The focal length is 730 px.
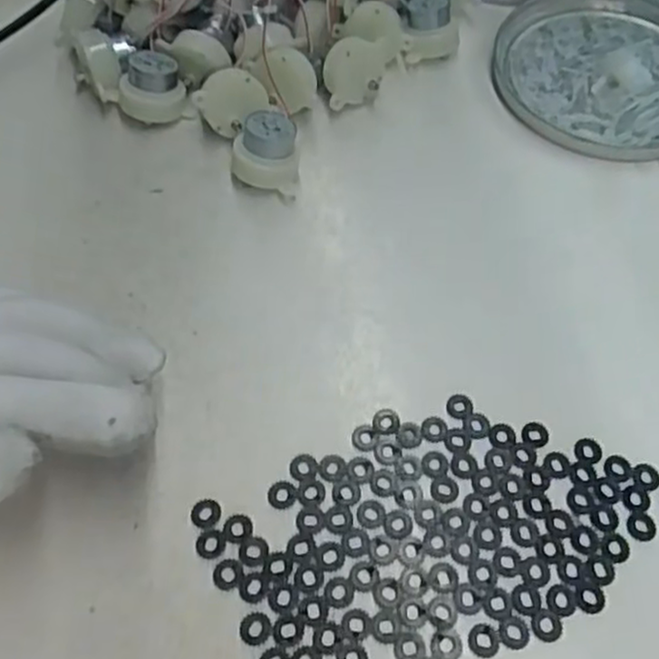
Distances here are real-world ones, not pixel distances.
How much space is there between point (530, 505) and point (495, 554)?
2.3 cm

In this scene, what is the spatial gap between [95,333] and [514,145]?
221 mm

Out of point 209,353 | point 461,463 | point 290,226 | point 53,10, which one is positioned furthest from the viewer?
point 53,10

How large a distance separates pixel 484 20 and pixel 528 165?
121 millimetres

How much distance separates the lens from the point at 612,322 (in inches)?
11.98

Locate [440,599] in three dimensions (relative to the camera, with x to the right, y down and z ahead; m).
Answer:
(0.039, 0.093, 0.255)

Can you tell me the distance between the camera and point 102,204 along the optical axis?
0.343 m

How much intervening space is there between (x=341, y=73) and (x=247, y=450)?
19.4cm

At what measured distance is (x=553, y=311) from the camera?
1.016 feet

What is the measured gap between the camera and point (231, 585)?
0.260 meters

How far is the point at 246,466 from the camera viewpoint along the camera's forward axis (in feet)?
0.923

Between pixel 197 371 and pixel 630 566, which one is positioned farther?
pixel 197 371

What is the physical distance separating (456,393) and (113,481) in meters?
0.134

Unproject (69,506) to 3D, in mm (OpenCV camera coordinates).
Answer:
(-92, 62, 271)

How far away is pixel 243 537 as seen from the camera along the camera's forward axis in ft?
0.881

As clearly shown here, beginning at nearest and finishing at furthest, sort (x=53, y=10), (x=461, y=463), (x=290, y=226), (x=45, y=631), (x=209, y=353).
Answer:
(x=45, y=631)
(x=461, y=463)
(x=209, y=353)
(x=290, y=226)
(x=53, y=10)

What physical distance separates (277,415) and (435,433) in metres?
0.063

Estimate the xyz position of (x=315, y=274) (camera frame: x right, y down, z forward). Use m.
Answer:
(-0.006, -0.025, 0.327)

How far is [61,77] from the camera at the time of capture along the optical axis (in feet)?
1.284

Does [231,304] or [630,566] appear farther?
[231,304]

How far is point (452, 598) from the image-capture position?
0.255 meters

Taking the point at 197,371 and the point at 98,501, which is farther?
the point at 197,371

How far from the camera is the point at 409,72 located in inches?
15.60
